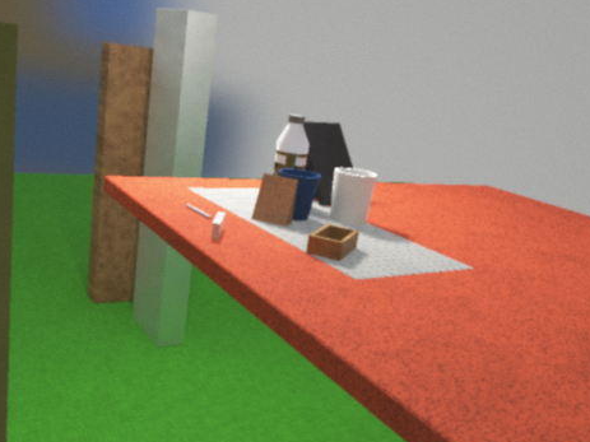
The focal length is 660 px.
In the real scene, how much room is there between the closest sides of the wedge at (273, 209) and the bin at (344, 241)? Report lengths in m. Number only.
0.080

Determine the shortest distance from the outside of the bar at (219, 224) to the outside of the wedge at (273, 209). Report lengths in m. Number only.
0.084

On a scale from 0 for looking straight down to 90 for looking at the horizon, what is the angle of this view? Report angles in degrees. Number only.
76

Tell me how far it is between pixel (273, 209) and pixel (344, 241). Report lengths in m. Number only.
0.189

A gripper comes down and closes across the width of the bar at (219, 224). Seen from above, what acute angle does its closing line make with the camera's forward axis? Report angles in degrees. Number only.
90

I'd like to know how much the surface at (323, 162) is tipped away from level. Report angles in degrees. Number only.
56

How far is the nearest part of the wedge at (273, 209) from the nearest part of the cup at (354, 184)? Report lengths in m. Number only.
0.088

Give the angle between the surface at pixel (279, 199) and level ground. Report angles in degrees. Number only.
67

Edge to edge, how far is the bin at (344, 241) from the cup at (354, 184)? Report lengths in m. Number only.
0.127

